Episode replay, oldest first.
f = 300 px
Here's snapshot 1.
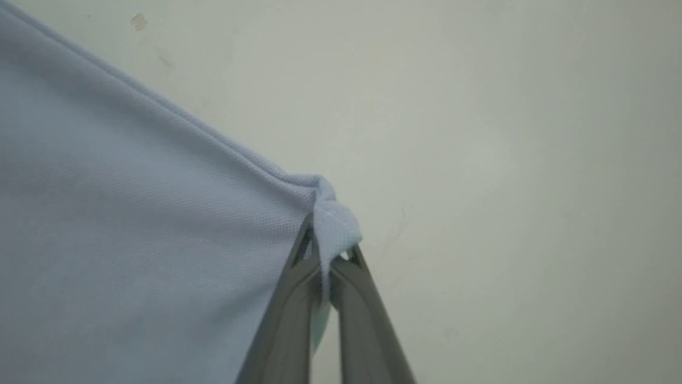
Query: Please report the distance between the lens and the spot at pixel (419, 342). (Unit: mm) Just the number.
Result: 279
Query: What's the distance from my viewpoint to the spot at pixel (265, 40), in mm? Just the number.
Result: 218
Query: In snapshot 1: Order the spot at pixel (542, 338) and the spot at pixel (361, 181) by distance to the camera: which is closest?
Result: spot at pixel (361, 181)
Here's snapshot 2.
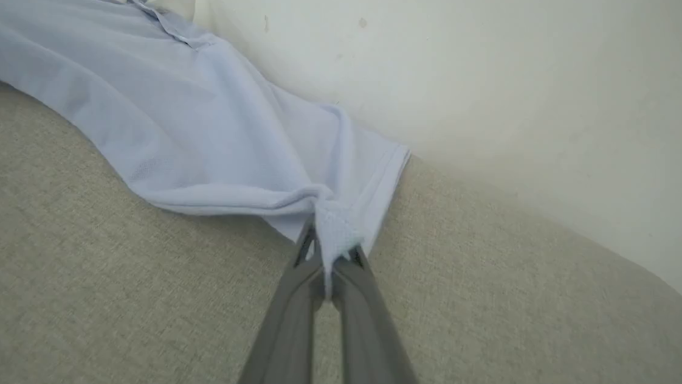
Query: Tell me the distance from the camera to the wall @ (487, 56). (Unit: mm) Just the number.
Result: 312
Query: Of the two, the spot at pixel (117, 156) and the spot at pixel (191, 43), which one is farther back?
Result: spot at pixel (191, 43)
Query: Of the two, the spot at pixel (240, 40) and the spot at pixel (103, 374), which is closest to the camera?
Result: spot at pixel (103, 374)
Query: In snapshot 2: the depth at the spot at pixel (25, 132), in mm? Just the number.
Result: 184
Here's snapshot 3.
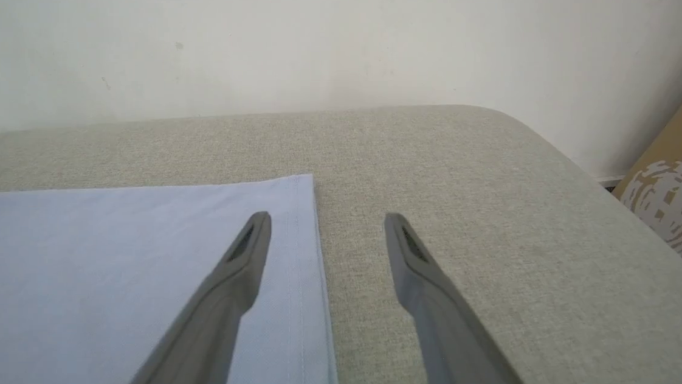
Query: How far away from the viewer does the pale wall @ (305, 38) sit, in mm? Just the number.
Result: 433
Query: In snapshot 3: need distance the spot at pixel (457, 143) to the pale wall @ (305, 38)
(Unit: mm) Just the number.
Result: 275
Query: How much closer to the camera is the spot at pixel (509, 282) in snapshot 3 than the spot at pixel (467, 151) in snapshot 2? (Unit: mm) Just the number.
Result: 213
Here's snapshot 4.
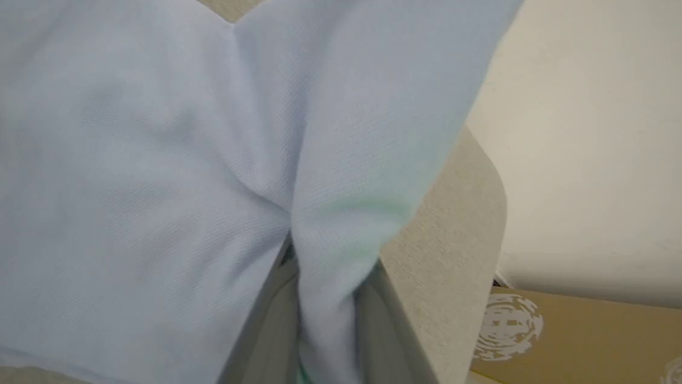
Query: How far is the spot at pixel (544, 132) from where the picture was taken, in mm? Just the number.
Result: 491
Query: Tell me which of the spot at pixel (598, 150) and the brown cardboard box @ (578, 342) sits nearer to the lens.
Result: spot at pixel (598, 150)
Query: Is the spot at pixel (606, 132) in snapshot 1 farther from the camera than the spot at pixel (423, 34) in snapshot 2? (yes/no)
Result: no
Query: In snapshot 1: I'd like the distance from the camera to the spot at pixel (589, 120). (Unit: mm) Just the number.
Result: 263
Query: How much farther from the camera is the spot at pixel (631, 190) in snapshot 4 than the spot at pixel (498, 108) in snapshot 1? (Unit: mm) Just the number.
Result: 238
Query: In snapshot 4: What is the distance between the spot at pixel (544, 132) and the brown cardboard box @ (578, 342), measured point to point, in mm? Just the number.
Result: 473
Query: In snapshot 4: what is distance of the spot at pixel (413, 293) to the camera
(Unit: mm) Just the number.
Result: 288
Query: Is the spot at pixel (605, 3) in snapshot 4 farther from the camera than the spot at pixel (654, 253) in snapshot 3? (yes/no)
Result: yes
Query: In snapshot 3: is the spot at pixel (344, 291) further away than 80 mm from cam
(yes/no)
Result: yes
